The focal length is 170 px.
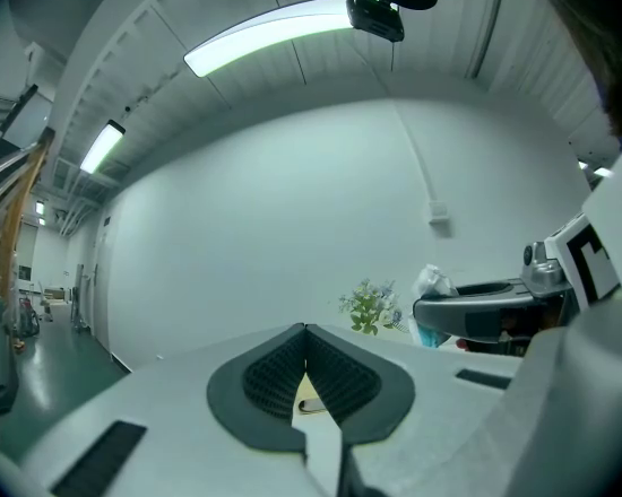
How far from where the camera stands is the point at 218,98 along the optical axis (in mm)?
1074

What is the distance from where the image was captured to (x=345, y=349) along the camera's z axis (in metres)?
0.08

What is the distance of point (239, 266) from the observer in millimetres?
839

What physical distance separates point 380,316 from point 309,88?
5.059 ft

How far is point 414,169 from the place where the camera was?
2.438 feet

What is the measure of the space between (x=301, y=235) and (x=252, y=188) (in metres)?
0.43

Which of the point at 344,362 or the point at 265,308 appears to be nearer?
the point at 344,362

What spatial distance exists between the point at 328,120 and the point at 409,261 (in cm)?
93.8

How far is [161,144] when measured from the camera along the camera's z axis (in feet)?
4.51

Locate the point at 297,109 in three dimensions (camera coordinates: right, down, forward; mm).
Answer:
(-80, -978, 982)

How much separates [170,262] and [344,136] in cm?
139.0

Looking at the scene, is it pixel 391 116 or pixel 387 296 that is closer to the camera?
pixel 387 296

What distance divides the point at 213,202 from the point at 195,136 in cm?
92.5

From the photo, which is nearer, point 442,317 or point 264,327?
point 442,317

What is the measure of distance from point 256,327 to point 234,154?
110.1 centimetres

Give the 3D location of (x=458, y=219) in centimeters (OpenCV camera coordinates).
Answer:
(69.4, -12.9, 66.0)

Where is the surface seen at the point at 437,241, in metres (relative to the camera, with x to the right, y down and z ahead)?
(0.561, -0.029, 0.668)

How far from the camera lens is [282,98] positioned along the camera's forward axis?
1.05 meters

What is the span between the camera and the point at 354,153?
0.83m

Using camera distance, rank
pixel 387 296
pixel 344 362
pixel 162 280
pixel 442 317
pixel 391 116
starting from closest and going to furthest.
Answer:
pixel 344 362
pixel 442 317
pixel 387 296
pixel 391 116
pixel 162 280

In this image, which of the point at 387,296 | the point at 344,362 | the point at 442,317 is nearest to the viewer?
the point at 344,362

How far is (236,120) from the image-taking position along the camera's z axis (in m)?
1.10

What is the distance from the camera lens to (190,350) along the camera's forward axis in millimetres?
799
